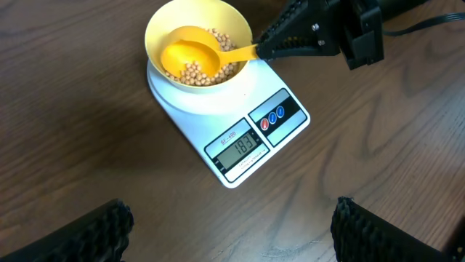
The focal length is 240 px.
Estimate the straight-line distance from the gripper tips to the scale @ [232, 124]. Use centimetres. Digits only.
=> 20.9
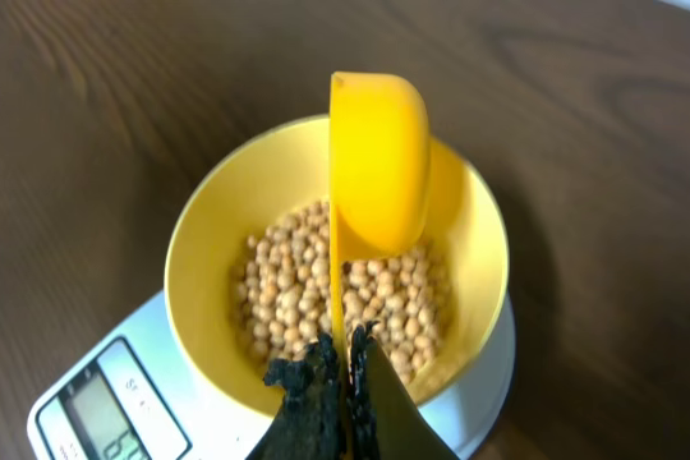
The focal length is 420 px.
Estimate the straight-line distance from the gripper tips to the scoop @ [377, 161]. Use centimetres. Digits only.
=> 5.6
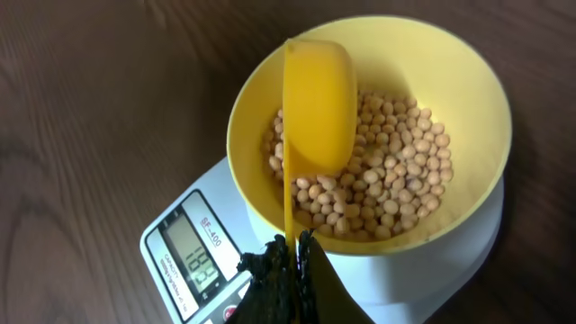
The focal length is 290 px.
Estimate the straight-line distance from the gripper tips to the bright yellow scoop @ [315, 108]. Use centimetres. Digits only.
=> 5.8
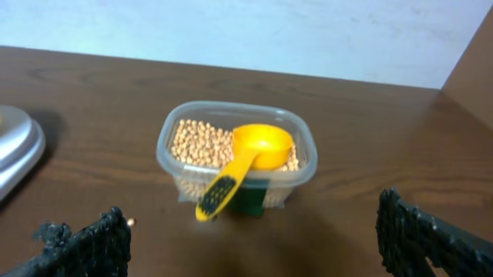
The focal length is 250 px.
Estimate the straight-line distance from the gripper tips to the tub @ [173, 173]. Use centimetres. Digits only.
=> 14.0
